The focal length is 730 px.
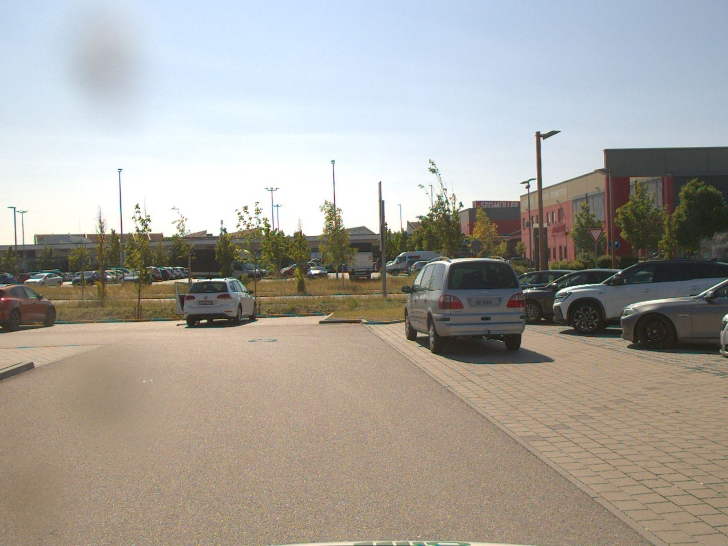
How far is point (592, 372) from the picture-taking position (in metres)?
10.9

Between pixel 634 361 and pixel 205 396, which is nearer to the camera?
pixel 205 396

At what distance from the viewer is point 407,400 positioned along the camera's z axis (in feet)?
28.8

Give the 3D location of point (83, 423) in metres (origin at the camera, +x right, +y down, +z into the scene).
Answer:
(-2.85, 1.46, 7.51)

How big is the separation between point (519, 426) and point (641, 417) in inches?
51.1

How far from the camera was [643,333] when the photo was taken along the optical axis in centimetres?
1388

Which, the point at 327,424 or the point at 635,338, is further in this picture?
the point at 635,338

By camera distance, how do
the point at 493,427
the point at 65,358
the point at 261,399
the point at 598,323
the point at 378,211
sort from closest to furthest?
the point at 493,427, the point at 261,399, the point at 65,358, the point at 598,323, the point at 378,211

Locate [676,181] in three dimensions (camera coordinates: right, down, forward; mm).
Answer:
(30904, -8659, 72234)

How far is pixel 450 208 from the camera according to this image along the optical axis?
33.2 m

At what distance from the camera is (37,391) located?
30.7ft

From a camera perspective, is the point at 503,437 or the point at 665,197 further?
the point at 665,197

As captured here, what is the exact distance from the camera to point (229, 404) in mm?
8433

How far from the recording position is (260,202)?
32371 millimetres

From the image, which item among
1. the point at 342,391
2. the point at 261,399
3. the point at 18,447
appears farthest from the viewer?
the point at 342,391

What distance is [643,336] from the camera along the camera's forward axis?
13.9m

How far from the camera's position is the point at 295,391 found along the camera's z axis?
9.42 m

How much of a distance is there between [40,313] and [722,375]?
2291 centimetres

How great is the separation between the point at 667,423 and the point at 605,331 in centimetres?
1060

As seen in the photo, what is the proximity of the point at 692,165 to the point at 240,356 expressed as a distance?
6944 centimetres

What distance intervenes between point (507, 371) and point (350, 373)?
94.6 inches

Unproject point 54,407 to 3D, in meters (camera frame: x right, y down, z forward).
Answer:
(-3.46, 1.44, 8.28)

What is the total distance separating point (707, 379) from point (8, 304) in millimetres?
21459
